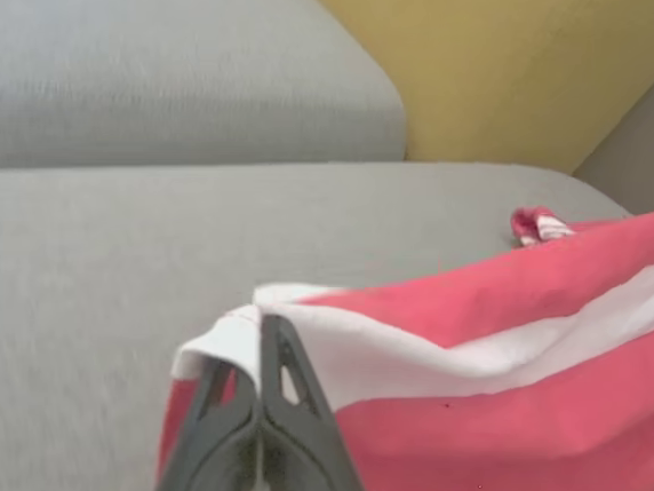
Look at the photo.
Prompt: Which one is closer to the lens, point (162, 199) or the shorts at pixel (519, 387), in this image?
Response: The shorts at pixel (519, 387)

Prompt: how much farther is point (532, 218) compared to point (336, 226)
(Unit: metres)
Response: 0.08 m

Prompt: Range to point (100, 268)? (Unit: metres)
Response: 0.27 m

